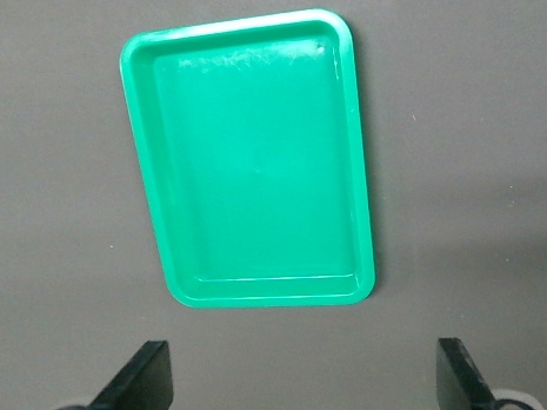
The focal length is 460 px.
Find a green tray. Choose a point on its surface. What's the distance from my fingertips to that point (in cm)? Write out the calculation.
Where the fingertips would meet: at (305, 369), depth ~ 16.4 cm
Green tray: at (358, 145), depth ~ 49.0 cm
Ahead = object depth - fingertip depth = 49.0 - 16.4 = 32.6 cm
Right of the fingertips ~ 3.6 cm
Down from the fingertips ~ -11.7 cm
Total distance = sqrt(ahead**2 + right**2 + down**2) = sqrt(32.6**2 + 3.6**2 + (-11.7)**2) = 34.8 cm
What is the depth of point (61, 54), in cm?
54.5
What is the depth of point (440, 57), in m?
0.481
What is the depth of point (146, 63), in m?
0.520
